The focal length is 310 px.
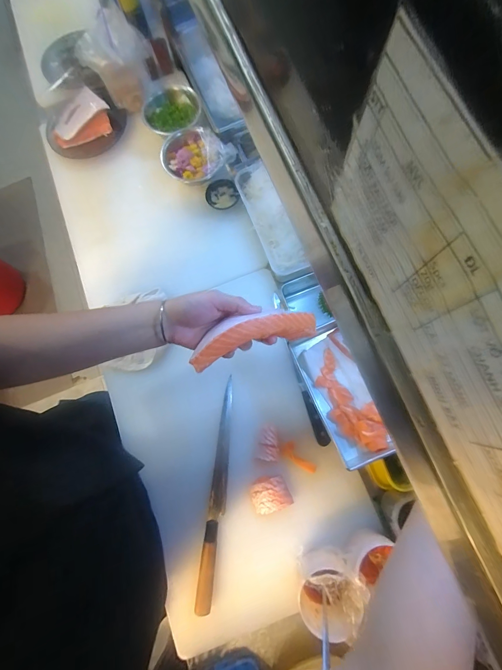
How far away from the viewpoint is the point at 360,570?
1.477ft

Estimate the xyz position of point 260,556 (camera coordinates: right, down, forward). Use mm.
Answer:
(17, 392, 555)

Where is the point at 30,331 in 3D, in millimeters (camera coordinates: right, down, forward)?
(-274, -5, 390)

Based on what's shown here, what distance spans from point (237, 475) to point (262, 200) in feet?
1.769

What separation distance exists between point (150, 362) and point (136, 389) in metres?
0.060

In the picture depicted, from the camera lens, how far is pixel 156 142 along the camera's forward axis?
0.735 meters

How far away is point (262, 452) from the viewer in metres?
0.553

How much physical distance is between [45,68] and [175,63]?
1.188 ft

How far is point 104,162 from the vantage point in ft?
2.451

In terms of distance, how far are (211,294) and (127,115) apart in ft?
2.079

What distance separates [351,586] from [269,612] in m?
0.177

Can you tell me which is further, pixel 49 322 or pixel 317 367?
pixel 317 367

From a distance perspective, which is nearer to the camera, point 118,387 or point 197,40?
point 118,387

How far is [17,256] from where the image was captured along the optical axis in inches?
74.31

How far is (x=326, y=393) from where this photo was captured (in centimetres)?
51.1

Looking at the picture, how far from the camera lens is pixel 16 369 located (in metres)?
0.385

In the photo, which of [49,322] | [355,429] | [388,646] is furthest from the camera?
[355,429]

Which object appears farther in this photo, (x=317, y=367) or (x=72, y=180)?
(x=72, y=180)

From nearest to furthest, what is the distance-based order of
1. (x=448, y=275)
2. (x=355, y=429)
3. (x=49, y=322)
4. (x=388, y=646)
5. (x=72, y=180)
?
(x=448, y=275) → (x=388, y=646) → (x=49, y=322) → (x=355, y=429) → (x=72, y=180)

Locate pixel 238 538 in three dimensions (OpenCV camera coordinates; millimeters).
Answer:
(-23, 368, 568)

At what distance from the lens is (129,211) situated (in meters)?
0.750

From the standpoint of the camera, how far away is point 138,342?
0.421 m

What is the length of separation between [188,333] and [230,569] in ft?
1.441
